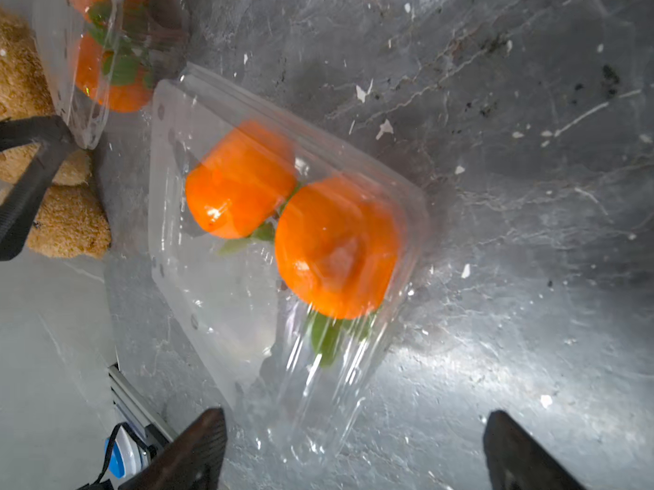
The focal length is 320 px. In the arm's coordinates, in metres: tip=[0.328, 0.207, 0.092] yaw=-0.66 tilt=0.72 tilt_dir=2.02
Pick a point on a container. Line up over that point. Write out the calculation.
Container: at (288, 228)
Spot straight below the gripper: (462, 331)
Offset right in the picture ≈ -0.059 m
Offset up in the picture ≈ 0.049 m
Picture right, in the arm's axes = (cos(yaw), sin(yaw)) = (cos(-0.66), sin(-0.66)) = (0.790, -0.613)
Picture up, in the arm's axes = (-sin(yaw), cos(yaw)) = (0.613, 0.790)
Move = offset right * picture right + offset up * picture up = -0.059 * (0.790, -0.613) + 0.049 * (0.613, 0.790) = (-0.017, 0.075) m
New position = tip + move = (0.328, 0.207) + (-0.017, 0.075) = (0.311, 0.282) m
Length of the move = sqrt((-0.017)^2 + 0.075^2) = 0.077 m
Lined up before moving (within 0.02 m)? 0.077 >= 0.02, so no
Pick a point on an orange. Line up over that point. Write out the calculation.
Orange: at (241, 181)
Spot straight below the gripper: (462, 331)
Offset right in the picture ≈ -0.095 m
Offset up in the picture ≈ 0.068 m
Picture right, in the arm's axes = (cos(yaw), sin(yaw)) = (cos(-0.66), sin(-0.66)) = (0.790, -0.613)
Picture up, in the arm's axes = (-sin(yaw), cos(yaw)) = (0.613, 0.790)
Move = offset right * picture right + offset up * picture up = -0.095 * (0.790, -0.613) + 0.068 * (0.613, 0.790) = (-0.033, 0.112) m
New position = tip + move = (0.328, 0.207) + (-0.033, 0.112) = (0.295, 0.319) m
Length of the move = sqrt((-0.033)^2 + 0.112^2) = 0.117 m
Lined up before moving (within 0.02 m)? 0.117 >= 0.02, so no
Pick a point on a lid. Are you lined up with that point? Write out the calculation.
Lid: at (109, 9)
Spot straight below the gripper: (462, 331)
Offset right in the picture ≈ -0.241 m
Offset up in the picture ≈ 0.181 m
Picture right, in the arm's axes = (cos(yaw), sin(yaw)) = (cos(-0.66), sin(-0.66)) = (0.790, -0.613)
Picture up, in the arm's axes = (-sin(yaw), cos(yaw)) = (0.613, 0.790)
Move = offset right * picture right + offset up * picture up = -0.241 * (0.790, -0.613) + 0.181 * (0.613, 0.790) = (-0.079, 0.291) m
New position = tip + move = (0.328, 0.207) + (-0.079, 0.291) = (0.249, 0.498) m
Length of the move = sqrt((-0.079)^2 + 0.291^2) = 0.302 m
Lined up (within 0.02 m)? 0.302 >= 0.02, so no
